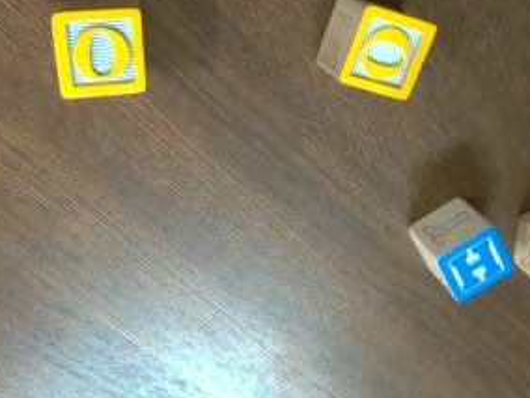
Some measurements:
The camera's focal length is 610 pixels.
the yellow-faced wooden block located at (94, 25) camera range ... 0.207 meters
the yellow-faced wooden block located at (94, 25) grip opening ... 0.030 meters
